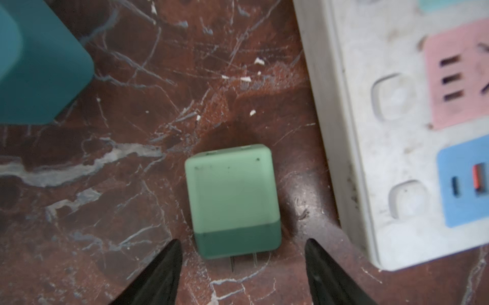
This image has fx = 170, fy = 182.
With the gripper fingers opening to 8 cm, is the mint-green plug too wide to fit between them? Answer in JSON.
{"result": false}
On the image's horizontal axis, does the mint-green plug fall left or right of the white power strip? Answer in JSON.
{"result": "left"}
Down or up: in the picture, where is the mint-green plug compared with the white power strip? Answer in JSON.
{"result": "down"}
